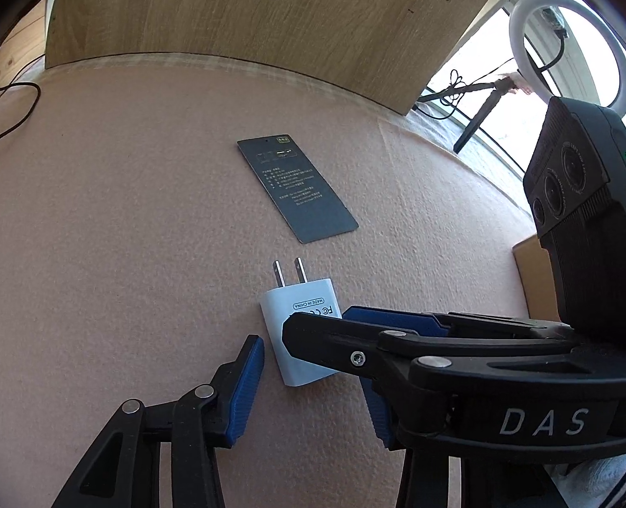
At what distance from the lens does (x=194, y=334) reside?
0.116 meters

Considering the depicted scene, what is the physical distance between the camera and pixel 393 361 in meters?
0.068

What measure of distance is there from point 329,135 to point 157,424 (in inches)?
9.61

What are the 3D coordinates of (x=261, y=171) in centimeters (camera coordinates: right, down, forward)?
(-3.6, -5.9, 17.5)

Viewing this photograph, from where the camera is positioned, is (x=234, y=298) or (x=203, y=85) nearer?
(x=234, y=298)

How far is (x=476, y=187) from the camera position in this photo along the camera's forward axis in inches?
13.31

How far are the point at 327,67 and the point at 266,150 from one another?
19.7 cm

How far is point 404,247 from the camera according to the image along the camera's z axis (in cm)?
20.1

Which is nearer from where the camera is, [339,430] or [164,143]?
[339,430]

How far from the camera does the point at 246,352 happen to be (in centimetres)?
9.9

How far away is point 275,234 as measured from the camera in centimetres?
15.9

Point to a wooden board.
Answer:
(246,27)

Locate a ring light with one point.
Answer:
(568, 47)

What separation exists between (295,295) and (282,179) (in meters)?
0.093

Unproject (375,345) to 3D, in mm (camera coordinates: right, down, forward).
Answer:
(20, 29, 78)

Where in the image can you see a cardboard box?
(533, 274)

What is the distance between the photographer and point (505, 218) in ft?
1.165

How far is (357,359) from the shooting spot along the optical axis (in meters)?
0.081

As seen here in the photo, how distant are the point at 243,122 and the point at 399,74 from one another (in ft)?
0.806

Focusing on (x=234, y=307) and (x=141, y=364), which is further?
(x=234, y=307)
